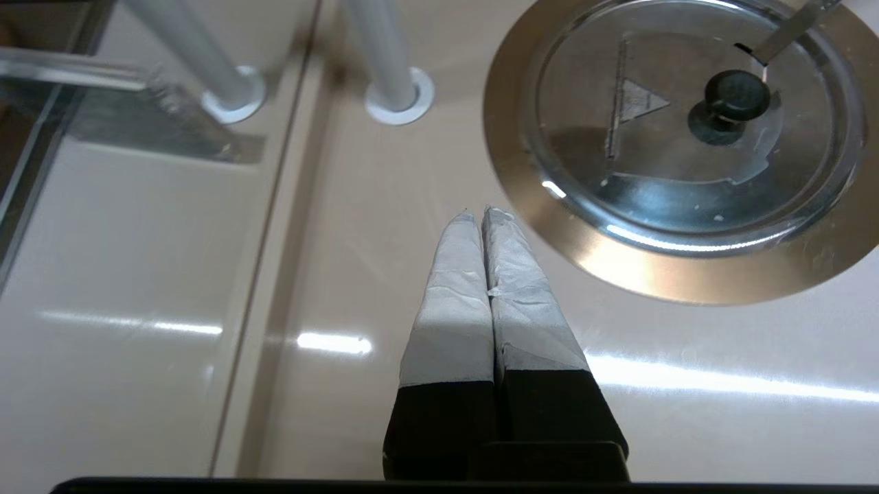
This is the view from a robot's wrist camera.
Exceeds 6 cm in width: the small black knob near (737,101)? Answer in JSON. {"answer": false}
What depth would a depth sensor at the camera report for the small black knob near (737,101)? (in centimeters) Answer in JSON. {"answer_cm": 31.4}
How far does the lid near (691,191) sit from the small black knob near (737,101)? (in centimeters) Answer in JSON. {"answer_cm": 7.0}
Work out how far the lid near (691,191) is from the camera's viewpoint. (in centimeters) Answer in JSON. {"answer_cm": 32.1}
